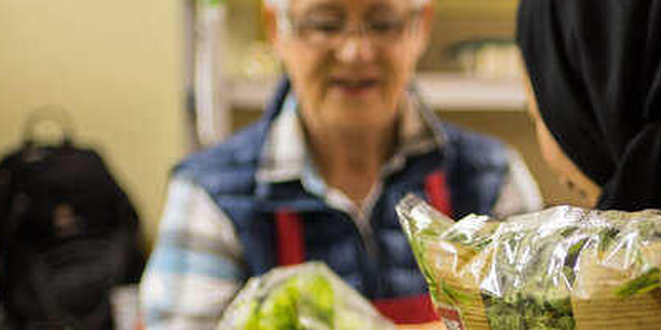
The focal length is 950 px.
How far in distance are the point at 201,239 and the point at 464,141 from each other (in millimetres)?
493

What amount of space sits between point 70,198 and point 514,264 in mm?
2469

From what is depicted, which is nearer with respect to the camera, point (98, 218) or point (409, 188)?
point (409, 188)

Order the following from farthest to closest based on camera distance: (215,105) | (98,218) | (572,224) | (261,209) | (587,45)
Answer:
(98,218), (215,105), (261,209), (587,45), (572,224)

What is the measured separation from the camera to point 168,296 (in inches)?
60.4

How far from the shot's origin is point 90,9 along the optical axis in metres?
3.29

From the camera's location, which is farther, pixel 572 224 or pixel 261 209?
pixel 261 209

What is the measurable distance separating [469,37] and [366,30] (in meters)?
1.82

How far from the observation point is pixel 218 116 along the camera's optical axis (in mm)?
2539

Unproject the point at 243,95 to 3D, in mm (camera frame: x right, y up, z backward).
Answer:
(-223, 182, -2571)

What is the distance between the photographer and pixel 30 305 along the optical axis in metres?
2.90

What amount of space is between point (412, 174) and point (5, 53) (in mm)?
2042

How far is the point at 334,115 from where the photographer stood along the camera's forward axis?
1592 mm

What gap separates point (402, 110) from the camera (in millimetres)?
1692

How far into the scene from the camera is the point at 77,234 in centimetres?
296

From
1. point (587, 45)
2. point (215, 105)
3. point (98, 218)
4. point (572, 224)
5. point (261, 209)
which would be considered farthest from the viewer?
point (98, 218)

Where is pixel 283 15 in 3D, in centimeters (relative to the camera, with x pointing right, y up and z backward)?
(-7, 24, -158)

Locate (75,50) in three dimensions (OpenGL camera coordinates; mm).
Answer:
(-816, 370, -3284)

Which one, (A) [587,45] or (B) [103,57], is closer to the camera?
(A) [587,45]

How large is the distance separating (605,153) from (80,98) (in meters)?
2.61

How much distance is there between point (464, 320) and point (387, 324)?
0.47 metres

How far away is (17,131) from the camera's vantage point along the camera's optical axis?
3.27 m

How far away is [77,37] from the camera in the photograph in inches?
129
